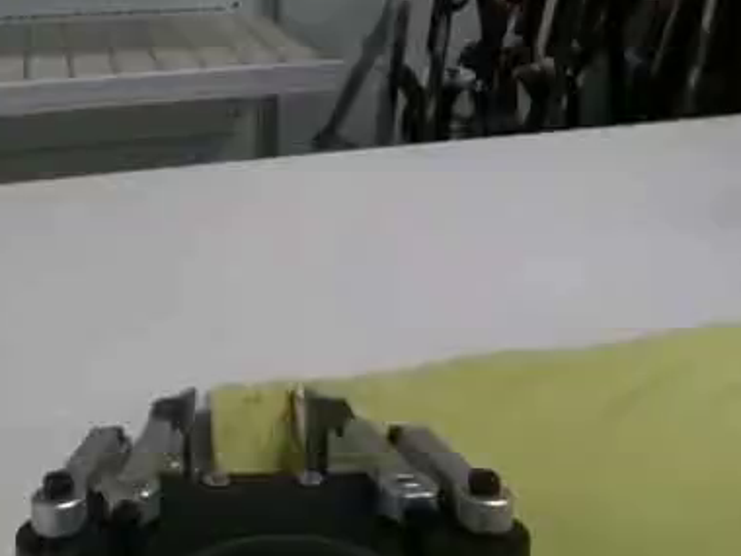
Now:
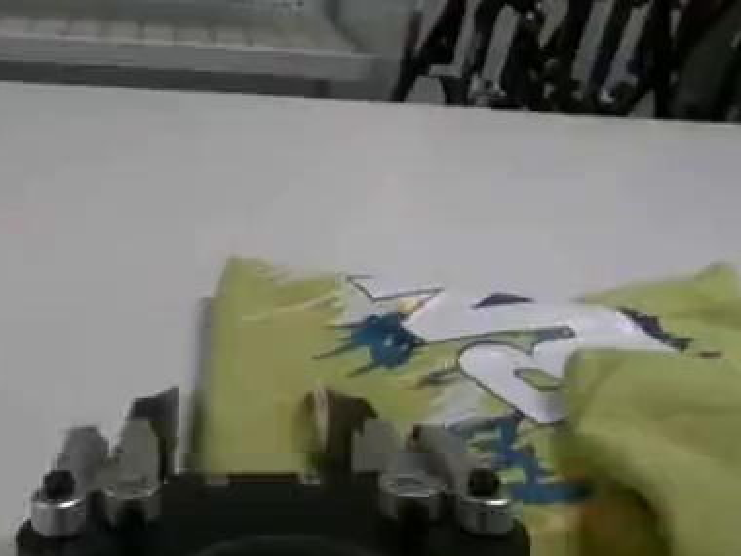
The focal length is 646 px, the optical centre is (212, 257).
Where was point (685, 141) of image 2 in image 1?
out of view
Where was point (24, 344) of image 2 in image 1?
out of view
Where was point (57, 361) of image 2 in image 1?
out of view
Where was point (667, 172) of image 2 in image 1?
out of view
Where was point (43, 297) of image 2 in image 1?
out of view
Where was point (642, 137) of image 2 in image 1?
out of view
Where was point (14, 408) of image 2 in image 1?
out of view
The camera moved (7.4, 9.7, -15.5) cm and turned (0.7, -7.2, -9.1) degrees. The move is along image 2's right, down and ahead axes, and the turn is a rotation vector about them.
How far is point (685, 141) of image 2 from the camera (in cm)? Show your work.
Same point in image 1: out of view, so can't triangulate
Depth by eye ≈ 55.3 cm
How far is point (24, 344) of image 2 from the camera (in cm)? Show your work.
Same point in image 1: out of view, so can't triangulate
Depth by eye ≈ 25.7 cm
